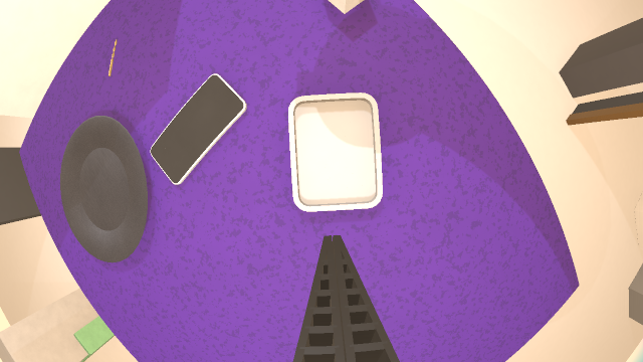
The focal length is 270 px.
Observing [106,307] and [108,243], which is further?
[106,307]

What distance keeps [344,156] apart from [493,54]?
123.3cm

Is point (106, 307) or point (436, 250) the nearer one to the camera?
point (436, 250)

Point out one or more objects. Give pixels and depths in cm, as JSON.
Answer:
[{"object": "phone", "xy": [197, 128], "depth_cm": 31.7}, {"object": "plate", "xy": [104, 189], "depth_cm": 33.3}, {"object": "tray", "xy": [335, 152], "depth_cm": 31.9}]

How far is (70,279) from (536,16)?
11.334 feet

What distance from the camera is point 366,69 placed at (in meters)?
0.313

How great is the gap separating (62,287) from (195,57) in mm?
2212

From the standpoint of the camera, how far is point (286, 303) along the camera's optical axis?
339mm

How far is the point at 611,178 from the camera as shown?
1032 millimetres

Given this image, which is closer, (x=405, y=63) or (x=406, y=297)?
(x=405, y=63)

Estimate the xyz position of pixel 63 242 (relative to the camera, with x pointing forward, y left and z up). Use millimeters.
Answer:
(351, 523, -125)

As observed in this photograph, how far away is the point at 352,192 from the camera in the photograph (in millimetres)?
322

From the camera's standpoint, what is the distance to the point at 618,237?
105.7 cm

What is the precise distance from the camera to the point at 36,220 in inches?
46.75

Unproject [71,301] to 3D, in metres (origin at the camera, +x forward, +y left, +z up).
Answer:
(0.957, 1.461, -0.703)

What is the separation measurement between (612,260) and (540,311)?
1969mm

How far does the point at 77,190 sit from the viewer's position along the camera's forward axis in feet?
1.098

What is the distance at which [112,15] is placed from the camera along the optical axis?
0.315 m
